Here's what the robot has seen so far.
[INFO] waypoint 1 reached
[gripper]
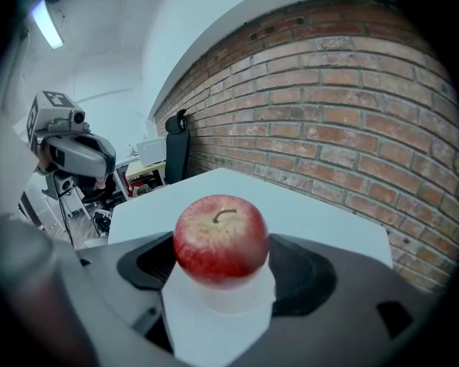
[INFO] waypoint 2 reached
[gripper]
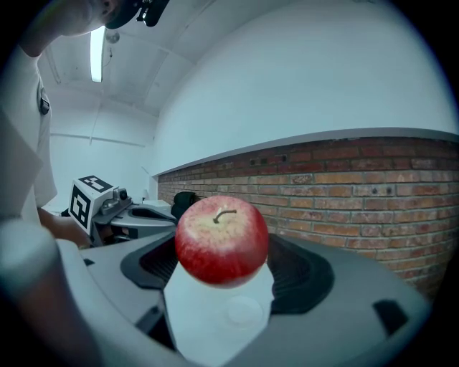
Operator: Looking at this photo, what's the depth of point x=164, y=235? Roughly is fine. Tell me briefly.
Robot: It's 0.07 m away.
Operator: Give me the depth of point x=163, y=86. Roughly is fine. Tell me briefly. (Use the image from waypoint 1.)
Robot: The camera is 0.67 m from point x=163, y=86.
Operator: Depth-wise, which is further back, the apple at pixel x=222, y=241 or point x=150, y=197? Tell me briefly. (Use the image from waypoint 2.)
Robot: The more distant is point x=150, y=197.
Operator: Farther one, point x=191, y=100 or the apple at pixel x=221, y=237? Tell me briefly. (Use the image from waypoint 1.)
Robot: I'd go with point x=191, y=100.
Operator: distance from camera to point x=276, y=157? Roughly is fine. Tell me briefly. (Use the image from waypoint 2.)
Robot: I'd say 0.57 m.
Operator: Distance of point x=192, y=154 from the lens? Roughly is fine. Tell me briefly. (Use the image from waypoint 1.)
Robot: I'd say 0.95 m.
